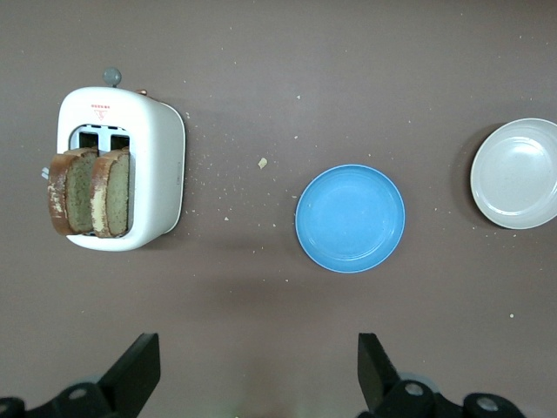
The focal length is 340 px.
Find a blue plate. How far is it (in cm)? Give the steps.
Pixel: (351, 208)
Endpoints: (296, 218), (404, 218)
Apparent size = 404 − 296 = 108 px
Real size ≈ 19.7 cm
Distance from the camera = focal length × real size / apparent size = 340 × 19.7 / 108 = 62.0 cm
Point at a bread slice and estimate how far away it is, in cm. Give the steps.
Pixel: (110, 170)
Endpoints: (108, 237), (110, 152)
Apparent size = √((110 − 108)² + (237 − 152)²) = 85 px
Real size ≈ 10.3 cm
Distance from the camera = focal length × real size / apparent size = 340 × 10.3 / 85 = 41.2 cm
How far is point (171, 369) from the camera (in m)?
0.67
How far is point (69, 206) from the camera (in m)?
0.39
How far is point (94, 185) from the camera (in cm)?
37.8
